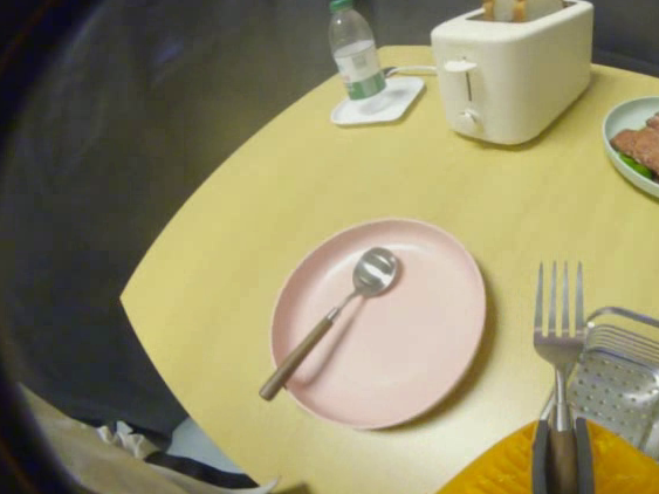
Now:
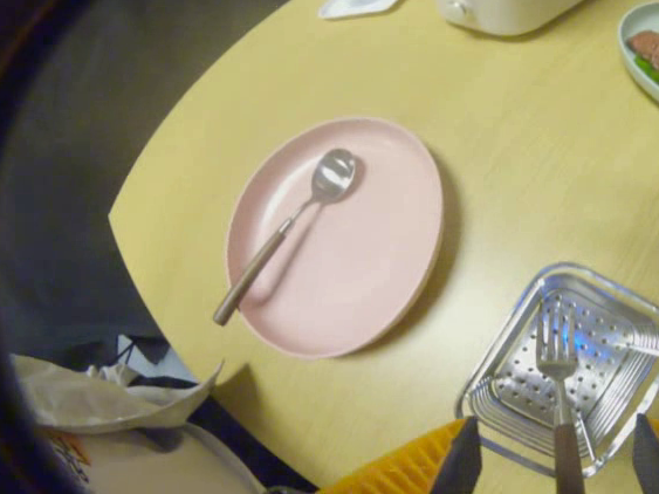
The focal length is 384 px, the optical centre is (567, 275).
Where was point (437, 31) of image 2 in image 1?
[446, 141]
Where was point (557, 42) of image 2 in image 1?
[554, 148]
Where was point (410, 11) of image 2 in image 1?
[418, 121]
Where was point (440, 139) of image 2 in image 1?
[467, 239]
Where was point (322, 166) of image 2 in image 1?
[363, 263]
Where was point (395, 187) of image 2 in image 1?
[435, 279]
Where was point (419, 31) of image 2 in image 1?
[429, 141]
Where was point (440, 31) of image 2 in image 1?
[449, 141]
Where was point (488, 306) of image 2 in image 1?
[529, 379]
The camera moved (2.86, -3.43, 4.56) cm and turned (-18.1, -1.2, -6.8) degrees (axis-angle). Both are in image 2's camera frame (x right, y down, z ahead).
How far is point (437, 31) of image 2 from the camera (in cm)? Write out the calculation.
Match in image 1: (446, 141)
Lens distortion: too large to triangulate
Estimated depth ≈ 31.7 cm
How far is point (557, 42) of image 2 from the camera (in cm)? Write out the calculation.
Match in image 1: (554, 148)
Lens distortion: too large to triangulate
Estimated depth ≈ 31.4 cm
